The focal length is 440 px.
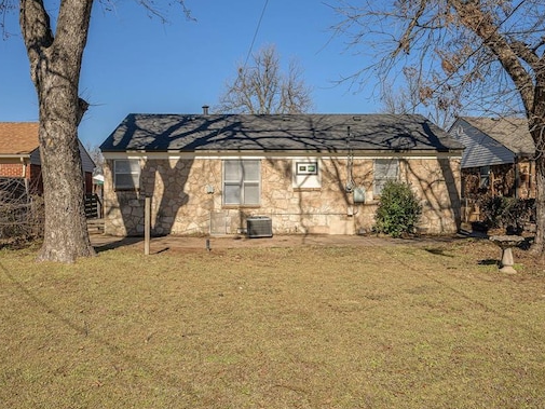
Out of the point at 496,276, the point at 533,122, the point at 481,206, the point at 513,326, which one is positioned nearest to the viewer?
the point at 513,326

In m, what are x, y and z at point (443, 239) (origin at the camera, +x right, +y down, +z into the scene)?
(4.98, 1.01, 13.15)

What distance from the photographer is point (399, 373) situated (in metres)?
3.55

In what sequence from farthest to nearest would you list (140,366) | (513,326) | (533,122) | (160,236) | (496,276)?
(160,236), (533,122), (496,276), (513,326), (140,366)

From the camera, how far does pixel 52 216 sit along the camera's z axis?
8.16m

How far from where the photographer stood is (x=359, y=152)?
14148mm

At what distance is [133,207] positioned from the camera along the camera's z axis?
1347 centimetres

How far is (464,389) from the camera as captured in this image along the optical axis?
3303mm

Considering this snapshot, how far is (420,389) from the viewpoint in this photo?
329 cm

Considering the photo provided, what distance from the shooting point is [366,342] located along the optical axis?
424 centimetres

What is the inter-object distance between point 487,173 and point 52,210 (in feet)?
64.4

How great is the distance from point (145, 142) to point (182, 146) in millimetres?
1246

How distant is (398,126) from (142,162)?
901 centimetres

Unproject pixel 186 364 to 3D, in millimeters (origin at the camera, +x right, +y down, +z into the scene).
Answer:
(-719, 1326, 3661)

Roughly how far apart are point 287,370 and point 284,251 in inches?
269

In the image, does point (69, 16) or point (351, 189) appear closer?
point (69, 16)

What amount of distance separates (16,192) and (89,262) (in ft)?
18.8

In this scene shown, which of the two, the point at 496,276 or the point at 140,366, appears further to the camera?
the point at 496,276

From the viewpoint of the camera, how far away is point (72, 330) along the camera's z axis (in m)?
4.46

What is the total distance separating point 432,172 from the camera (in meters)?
14.5

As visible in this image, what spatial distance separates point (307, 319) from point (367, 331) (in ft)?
2.33

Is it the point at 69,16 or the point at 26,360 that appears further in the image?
the point at 69,16

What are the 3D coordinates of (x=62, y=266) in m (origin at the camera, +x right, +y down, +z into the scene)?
(-3.80, 1.11, 7.82)
